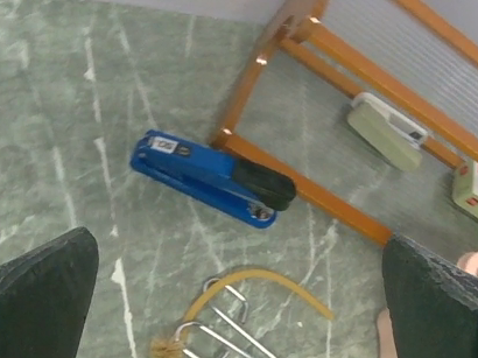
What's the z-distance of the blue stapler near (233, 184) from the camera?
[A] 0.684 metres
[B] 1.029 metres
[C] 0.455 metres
C
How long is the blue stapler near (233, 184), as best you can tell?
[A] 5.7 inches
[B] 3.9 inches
A
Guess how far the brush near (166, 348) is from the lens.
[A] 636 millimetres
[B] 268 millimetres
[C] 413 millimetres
C
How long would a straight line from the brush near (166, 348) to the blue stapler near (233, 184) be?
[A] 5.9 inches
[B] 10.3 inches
A
